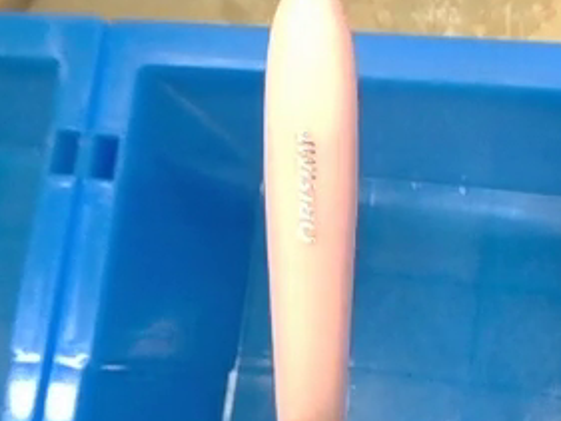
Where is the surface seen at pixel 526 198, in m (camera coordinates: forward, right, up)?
(0.299, 0.086, 0.004)

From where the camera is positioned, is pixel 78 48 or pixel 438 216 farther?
pixel 438 216

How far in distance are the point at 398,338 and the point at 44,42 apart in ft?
0.503

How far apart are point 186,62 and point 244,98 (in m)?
0.022

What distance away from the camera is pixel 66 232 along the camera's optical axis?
221 millimetres

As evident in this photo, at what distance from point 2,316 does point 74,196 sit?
14.1 centimetres

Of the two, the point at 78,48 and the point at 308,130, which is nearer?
the point at 308,130

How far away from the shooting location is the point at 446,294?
0.300 m

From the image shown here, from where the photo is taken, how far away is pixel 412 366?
0.982ft

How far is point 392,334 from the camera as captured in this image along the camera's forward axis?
30.3 centimetres

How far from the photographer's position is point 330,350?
13.8 cm

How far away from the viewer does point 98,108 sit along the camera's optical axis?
0.225 metres

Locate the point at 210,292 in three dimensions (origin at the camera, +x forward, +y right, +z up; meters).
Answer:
(0.286, -0.022, -0.027)

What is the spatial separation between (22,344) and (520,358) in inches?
6.45

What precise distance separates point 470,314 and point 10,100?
6.60 inches

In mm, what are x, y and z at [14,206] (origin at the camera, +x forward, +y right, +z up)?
(348, -104, 1)

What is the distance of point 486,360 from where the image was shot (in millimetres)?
293

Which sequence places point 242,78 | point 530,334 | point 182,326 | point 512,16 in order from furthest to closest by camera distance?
point 512,16, point 530,334, point 182,326, point 242,78

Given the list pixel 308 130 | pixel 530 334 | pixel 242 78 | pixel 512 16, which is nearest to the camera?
pixel 308 130

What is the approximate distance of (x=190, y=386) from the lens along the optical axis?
0.279 meters

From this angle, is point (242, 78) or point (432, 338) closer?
point (242, 78)

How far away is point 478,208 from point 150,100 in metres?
0.129

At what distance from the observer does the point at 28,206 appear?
347mm
